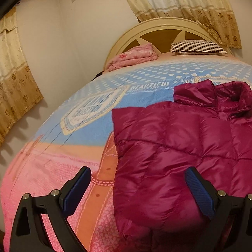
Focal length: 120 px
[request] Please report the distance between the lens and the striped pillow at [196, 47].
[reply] 87.9 cm.
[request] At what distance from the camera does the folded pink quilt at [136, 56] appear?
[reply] 108.1 cm.
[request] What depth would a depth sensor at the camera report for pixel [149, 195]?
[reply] 9.8 cm.
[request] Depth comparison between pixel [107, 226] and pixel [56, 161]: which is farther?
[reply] Pixel [56, 161].
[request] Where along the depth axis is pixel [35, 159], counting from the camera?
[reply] 33.2 cm.
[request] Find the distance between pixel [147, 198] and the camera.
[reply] 9.7 cm.
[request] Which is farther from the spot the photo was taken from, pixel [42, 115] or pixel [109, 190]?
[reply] Pixel [42, 115].
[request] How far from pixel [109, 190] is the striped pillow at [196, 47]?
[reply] 139.2 cm.
